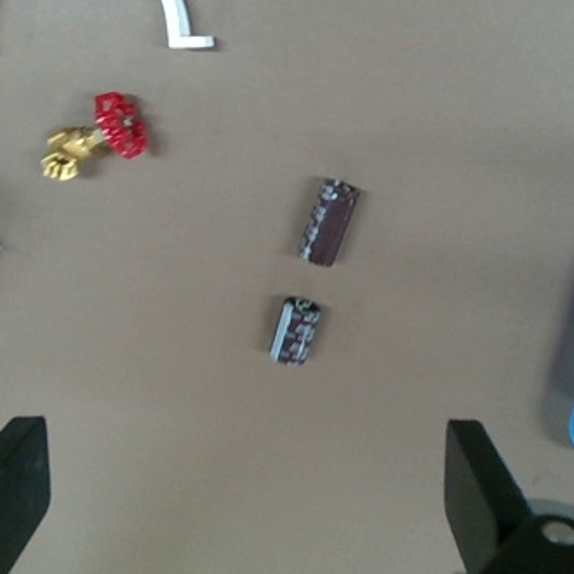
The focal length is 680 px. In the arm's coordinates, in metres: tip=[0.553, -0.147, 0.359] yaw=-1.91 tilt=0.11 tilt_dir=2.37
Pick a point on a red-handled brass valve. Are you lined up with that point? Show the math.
Red-handled brass valve: pixel (119, 131)
Where the gripper would land: (297, 194)
Error right in the image: about -0.123 m
Error up in the image: about 0.053 m
Image right, in the arm's axes = (cos(yaw), sin(yaw)) = (cos(-1.91), sin(-1.91)) = (-0.333, -0.943)
Image up, in the arm's axes = (-sin(yaw), cos(yaw)) = (0.943, -0.333)
Move = error right * image right + error up * image up = -0.123 * (-0.333, -0.943) + 0.053 * (0.943, -0.333) = (0.091, 0.098) m
Goal = tip + move = (0.553, -0.147) + (0.091, 0.098) = (0.644, -0.049) m
Distance to move = sqrt(0.091^2 + 0.098^2) = 0.134 m
Lined up (within 0.02 m)? 0.134 >= 0.02, so no
